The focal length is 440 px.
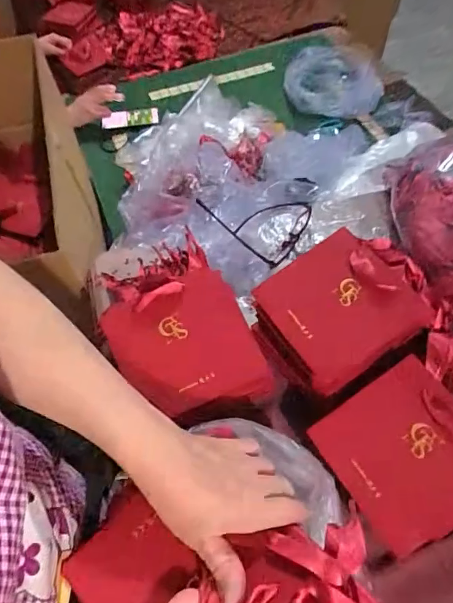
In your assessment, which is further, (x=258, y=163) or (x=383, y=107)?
(x=383, y=107)

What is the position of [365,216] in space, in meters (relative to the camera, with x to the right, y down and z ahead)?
(0.212, -0.130, 0.673)

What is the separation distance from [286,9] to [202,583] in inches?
68.39

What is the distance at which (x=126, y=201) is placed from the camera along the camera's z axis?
0.904 m

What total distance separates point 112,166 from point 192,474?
1.068 m

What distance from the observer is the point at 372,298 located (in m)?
0.479

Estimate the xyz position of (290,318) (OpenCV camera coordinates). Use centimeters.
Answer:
(7.1, 1.9, 48.7)

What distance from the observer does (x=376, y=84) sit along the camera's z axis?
1.161 metres

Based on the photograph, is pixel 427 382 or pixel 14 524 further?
pixel 427 382

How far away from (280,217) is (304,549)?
47.8cm

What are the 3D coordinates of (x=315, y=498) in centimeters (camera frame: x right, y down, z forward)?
(7.8, 17.3, 38.8)

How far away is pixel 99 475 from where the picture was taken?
0.437 meters

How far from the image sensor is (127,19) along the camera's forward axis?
154.1cm

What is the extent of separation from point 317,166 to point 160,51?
77.8cm

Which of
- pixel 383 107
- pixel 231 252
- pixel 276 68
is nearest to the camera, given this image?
pixel 231 252

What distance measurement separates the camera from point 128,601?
1.020 feet

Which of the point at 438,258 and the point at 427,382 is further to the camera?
the point at 438,258

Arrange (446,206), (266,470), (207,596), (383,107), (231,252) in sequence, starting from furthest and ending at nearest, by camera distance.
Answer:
1. (383,107)
2. (231,252)
3. (446,206)
4. (266,470)
5. (207,596)

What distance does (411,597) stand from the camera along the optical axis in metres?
0.426

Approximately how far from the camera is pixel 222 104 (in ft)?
3.721

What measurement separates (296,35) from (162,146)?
2.540ft

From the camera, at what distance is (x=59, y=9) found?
1810mm

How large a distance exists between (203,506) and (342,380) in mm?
218
